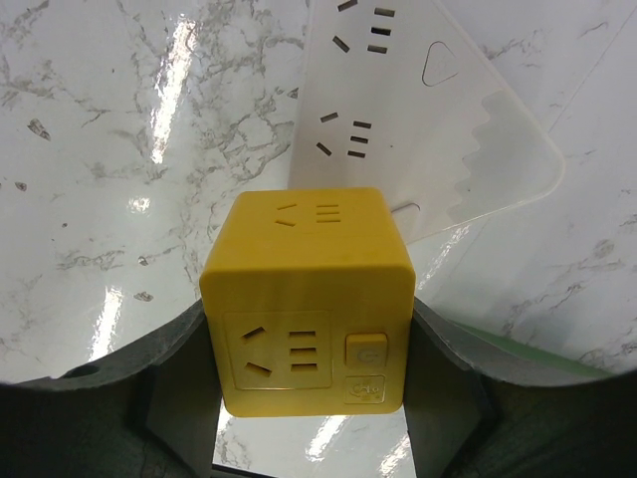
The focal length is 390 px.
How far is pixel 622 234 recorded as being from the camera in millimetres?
237

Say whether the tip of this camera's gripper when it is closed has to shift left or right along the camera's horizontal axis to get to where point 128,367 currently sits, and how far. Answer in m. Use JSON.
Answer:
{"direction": "left", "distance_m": 0.035}

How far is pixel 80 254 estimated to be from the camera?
21.9 centimetres

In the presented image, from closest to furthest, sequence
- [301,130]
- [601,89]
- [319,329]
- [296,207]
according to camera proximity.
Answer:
[319,329], [296,207], [301,130], [601,89]

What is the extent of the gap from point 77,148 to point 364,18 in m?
0.151

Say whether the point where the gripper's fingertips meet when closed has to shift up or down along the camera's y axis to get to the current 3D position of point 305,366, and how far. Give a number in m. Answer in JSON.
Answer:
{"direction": "down", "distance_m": 0.018}

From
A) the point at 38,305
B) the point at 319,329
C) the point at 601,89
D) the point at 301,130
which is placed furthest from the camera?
the point at 38,305

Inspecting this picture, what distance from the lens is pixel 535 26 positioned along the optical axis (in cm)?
18.1

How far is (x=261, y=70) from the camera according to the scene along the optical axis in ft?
0.599

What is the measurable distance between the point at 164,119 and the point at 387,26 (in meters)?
0.112

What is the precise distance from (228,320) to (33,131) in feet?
0.515

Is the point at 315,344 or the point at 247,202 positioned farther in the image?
the point at 247,202

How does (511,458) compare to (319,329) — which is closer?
(511,458)

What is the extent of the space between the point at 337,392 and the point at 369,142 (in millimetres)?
102

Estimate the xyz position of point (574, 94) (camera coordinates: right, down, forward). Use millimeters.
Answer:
(132, -74, 197)

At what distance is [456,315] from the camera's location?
0.843 feet

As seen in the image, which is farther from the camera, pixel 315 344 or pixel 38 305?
pixel 38 305

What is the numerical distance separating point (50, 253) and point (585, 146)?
0.993ft

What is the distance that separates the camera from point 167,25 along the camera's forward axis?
0.563 feet

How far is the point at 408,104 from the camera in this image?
0.161 m

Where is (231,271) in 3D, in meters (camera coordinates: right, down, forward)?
(-0.023, 0.008, 0.104)

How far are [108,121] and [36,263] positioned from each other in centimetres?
9.7

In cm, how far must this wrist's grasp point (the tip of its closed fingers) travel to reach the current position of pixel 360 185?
5.8

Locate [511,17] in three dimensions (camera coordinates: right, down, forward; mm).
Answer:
(90, -103, 179)

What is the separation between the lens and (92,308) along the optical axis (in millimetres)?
236

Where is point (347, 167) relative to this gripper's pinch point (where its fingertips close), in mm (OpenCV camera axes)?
(16, -53, 25)

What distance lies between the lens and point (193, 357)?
9.8cm
